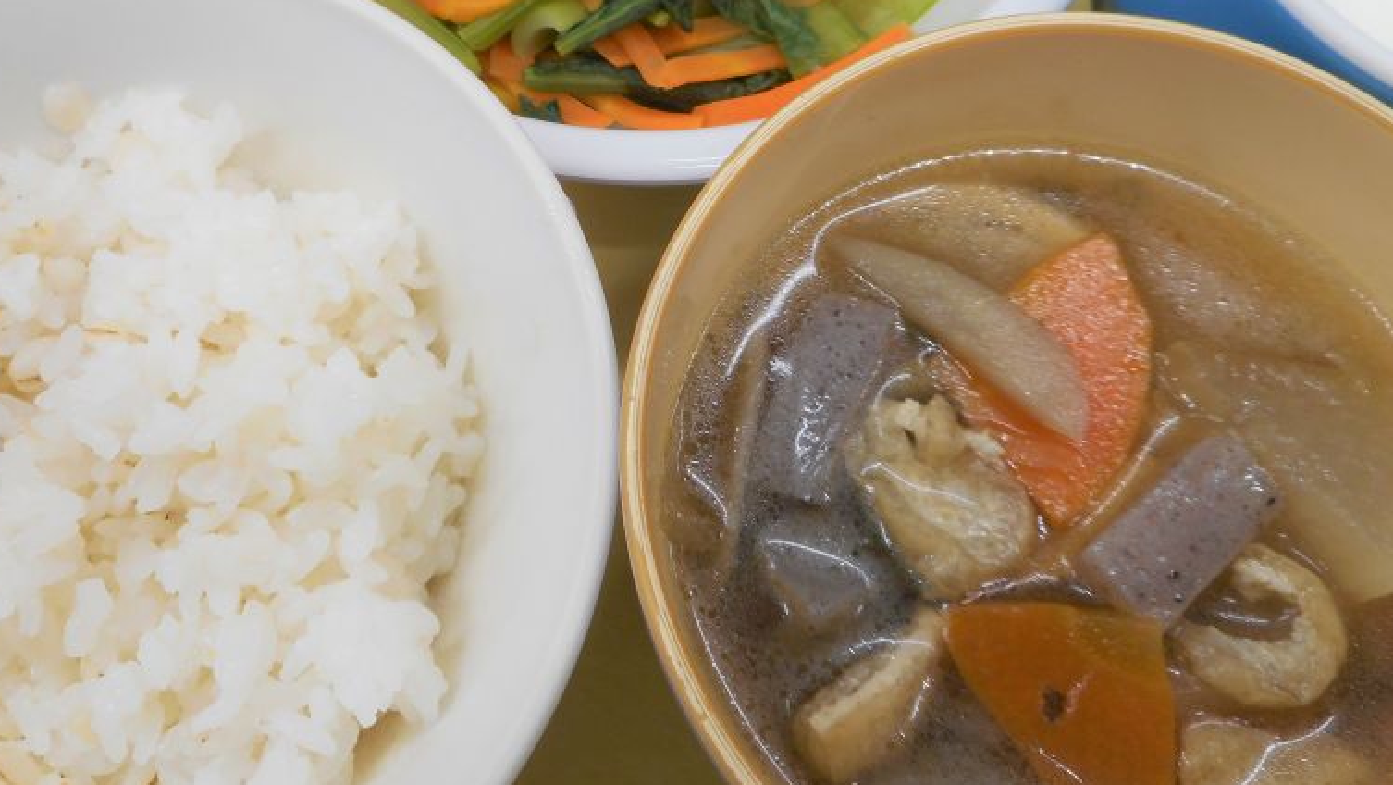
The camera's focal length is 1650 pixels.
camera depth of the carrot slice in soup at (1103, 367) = 16.8cm
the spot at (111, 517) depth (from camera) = 16.6cm
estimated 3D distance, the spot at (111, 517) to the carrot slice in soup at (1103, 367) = 10.2cm
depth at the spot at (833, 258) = 17.3cm
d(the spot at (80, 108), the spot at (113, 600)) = 5.5cm
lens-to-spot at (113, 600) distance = 16.3cm
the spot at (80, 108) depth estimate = 18.2cm
